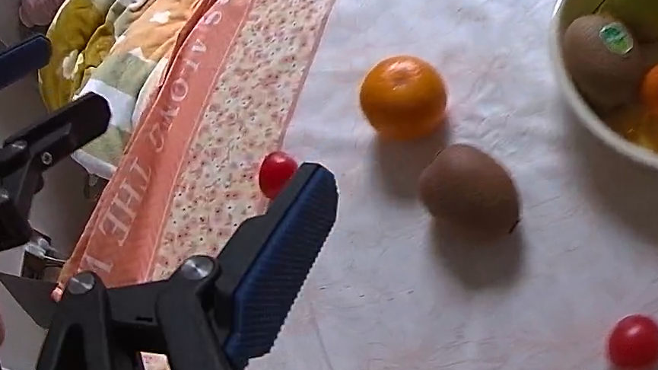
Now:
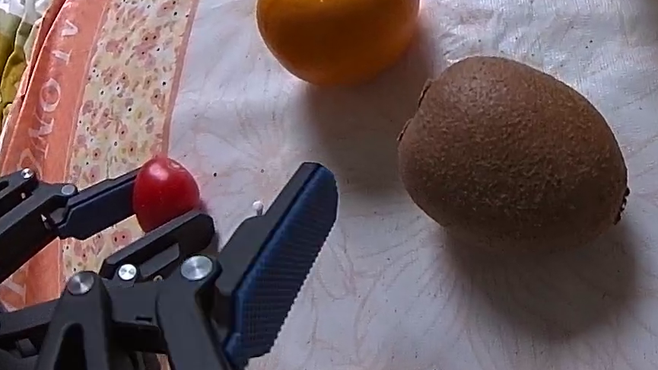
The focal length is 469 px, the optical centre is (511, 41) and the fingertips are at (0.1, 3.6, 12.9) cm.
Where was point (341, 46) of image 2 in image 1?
[401, 121]
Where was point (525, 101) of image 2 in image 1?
[478, 169]
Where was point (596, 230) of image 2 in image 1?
[499, 233]
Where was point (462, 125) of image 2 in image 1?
[450, 177]
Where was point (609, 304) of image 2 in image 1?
[502, 276]
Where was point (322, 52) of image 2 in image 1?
[390, 121]
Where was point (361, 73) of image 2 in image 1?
[409, 136]
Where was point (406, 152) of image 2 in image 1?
[422, 182]
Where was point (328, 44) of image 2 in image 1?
[394, 118]
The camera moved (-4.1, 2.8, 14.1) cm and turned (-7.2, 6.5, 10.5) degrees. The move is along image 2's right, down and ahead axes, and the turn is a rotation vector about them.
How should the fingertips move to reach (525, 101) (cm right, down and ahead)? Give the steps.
Match in image 1: (478, 169)
Lens distortion: small
Corrected for the turn = (478, 169) rotated by (7.2, -6.5, -10.5) degrees = (444, 117)
Shift in x = 444 - 525 = -81 px
Pixels from centre = 444 - 511 = -67 px
Depth = (focal length * move right - pixels from centre * move ahead) / shift = (469 * (-4.1) - (-67) * 14.1) / (-81) = (-1922.9 - (-944.7)) / (-81) = -978.2 / (-81) = 12.1 cm
Right of the camera = (x - centre x) * depth / focal length = (525 - 511) * 12.1 / 469 = 0.4 cm
Down from the camera = (y - centre y) * depth / focal length = (101 - 41) * 12.1 / 469 = 1.5 cm
Offset = (right, down, depth) - fingertips = (0.4, 1.5, 12.1) - (0.1, 3.6, 12.9) = (0.3, -2.1, -0.8) cm
Between the fingers? no
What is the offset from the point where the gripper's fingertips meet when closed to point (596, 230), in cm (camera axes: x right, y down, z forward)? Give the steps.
Match in image 1: (499, 233)
Lens distortion: significant, but it mostly cancels in the depth
Corrected for the turn = (499, 233) rotated by (7.2, -6.5, -10.5) degrees = (476, 172)
Shift in x = 476 - 596 = -120 px
Pixels from centre = 476 - 511 = -35 px
Depth = (focal length * move right - pixels from centre * move ahead) / shift = (469 * (-4.1) - (-35) * 14.1) / (-120) = (-1922.9 - (-493.5)) / (-120) = -1429.4 / (-120) = 11.9 cm
Right of the camera ≈ 2.3 cm
Down from the camera ≈ 5.1 cm
Offset = (right, down, depth) - fingertips = (2.3, 5.1, 11.9) - (0.1, 3.6, 12.9) = (2.2, 1.5, -1.0) cm
Between the fingers? maybe
